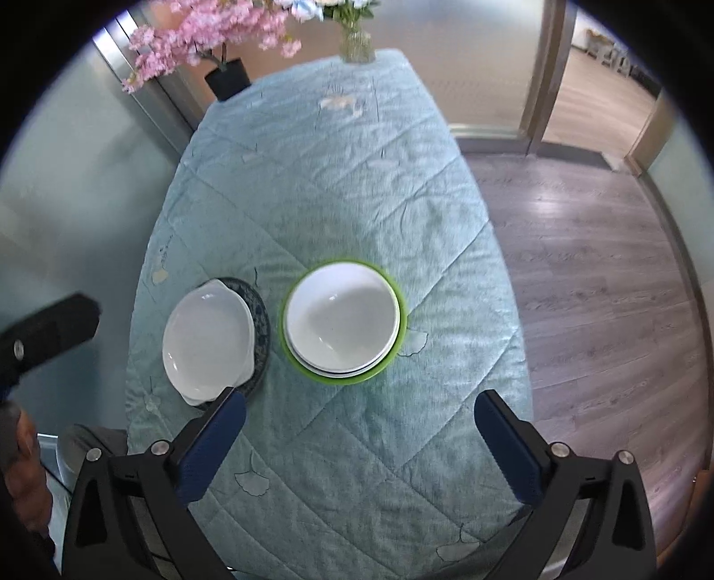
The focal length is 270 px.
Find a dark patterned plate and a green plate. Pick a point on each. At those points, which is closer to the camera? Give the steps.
Dark patterned plate: pixel (263, 330), depth ≈ 31.2 cm
Green plate: pixel (399, 341), depth ≈ 24.7 cm
Depths: 24.7 < 31.2
Answer: green plate
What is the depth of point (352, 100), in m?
0.454
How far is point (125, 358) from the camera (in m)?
0.651
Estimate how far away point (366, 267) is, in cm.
25.5
